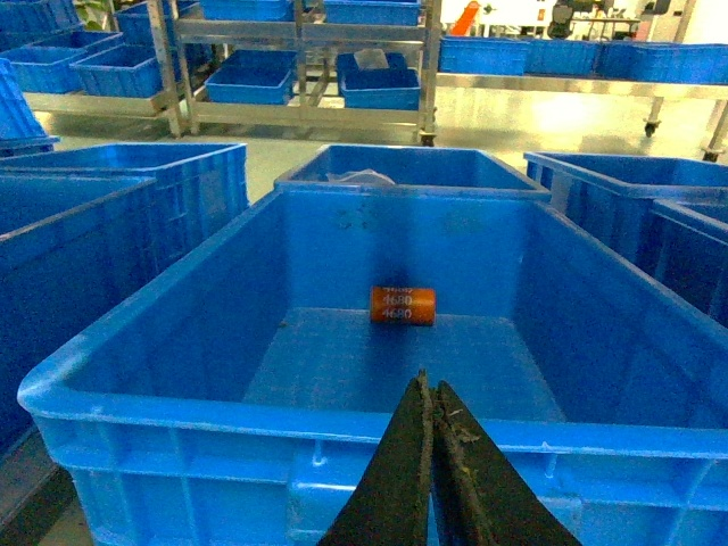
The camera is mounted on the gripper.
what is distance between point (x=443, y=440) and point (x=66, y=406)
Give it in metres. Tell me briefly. Straight-line distance, point (x=443, y=440) to point (x=66, y=406): 0.150 metres.
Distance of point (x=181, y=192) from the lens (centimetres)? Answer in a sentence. Point (x=181, y=192) appears at a camera distance of 69.5 centimetres.
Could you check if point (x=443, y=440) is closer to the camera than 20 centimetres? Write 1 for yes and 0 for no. 1
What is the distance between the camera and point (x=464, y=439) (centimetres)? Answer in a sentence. The range from the camera to point (x=464, y=439) is 7.8 centimetres.
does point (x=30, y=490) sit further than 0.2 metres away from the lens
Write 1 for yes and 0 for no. 1
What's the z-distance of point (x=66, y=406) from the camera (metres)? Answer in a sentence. Point (x=66, y=406) lies at roughly 0.165 metres from the camera.
